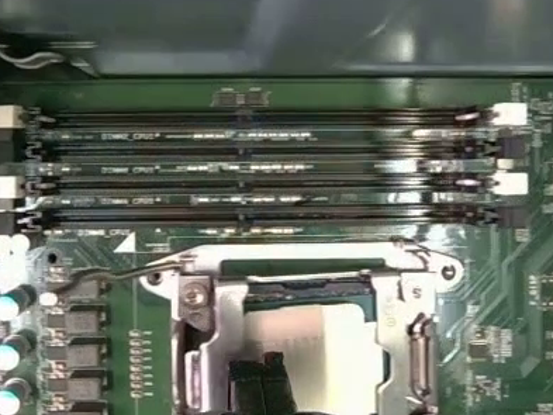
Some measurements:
Now determine: pixel (48, 31) or pixel (546, 388), which is farther from the camera?
(a) pixel (48, 31)
(b) pixel (546, 388)

(b)

What is the depth value of pixel (463, 52)?
(a) 243 millimeters
(b) 158 millimeters

(b)

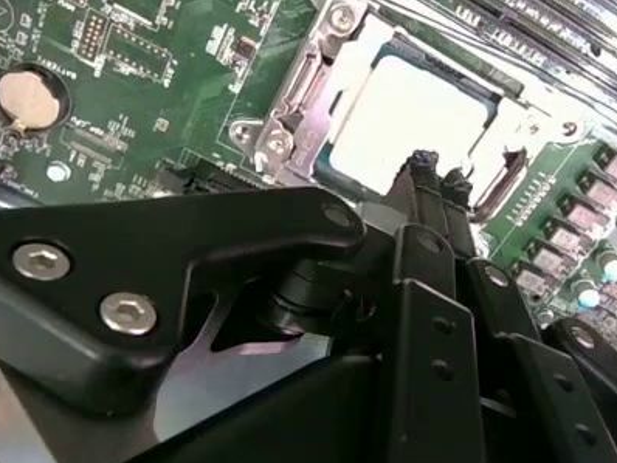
Now determine: pixel (16, 242) or pixel (348, 20), which is farther from the camera?
(a) pixel (348, 20)
(b) pixel (16, 242)

(a)

What is the depth value of pixel (526, 166)?
(a) 199 millimeters
(b) 98 millimeters

(a)

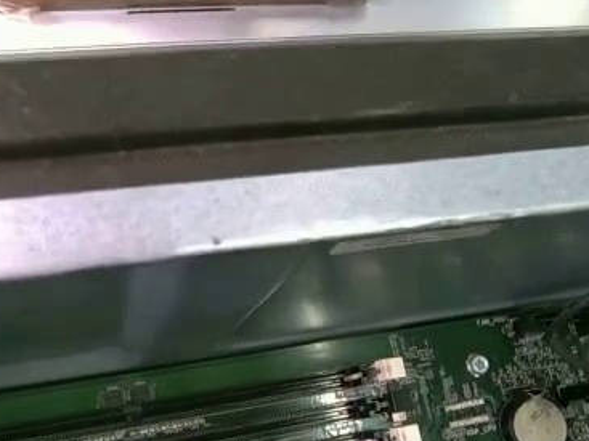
What is the depth value of pixel (337, 411)?
(a) 199 millimeters
(b) 102 millimeters
(c) 390 millimeters
(d) 765 millimeters

(a)

